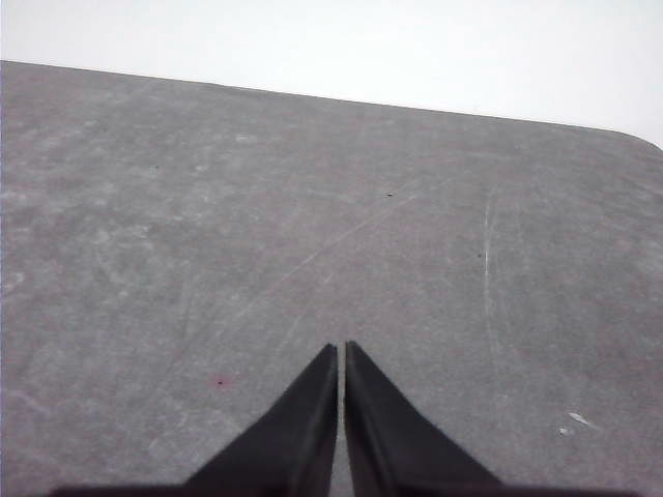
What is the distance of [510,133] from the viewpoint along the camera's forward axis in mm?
645

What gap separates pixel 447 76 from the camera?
678mm

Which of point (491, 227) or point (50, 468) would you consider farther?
point (491, 227)

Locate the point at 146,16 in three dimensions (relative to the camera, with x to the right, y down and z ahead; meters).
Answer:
(-0.271, -0.324, 0.659)

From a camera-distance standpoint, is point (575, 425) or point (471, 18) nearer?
point (575, 425)

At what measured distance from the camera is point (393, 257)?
14.48 inches

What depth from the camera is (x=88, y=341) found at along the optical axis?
26.7 cm

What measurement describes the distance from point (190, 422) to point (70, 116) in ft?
1.49

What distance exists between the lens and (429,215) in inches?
16.88

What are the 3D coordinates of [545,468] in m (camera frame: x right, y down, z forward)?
(0.100, 0.108, 0.229)

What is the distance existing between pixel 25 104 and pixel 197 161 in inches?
10.18

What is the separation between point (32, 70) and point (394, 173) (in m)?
0.55

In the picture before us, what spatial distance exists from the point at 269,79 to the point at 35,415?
576 mm

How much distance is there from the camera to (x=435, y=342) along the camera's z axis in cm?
29.4

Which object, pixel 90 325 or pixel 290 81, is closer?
pixel 90 325

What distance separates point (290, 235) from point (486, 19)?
1.503 feet

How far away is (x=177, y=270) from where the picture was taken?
12.90 inches

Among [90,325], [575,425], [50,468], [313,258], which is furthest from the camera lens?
[313,258]

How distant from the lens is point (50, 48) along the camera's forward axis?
68.9 centimetres

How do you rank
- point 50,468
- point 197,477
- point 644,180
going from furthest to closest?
1. point 644,180
2. point 50,468
3. point 197,477

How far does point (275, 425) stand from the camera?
0.08 meters

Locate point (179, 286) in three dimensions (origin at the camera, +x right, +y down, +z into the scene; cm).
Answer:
(-10.8, 2.6, 31.4)

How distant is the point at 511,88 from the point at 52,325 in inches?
25.29
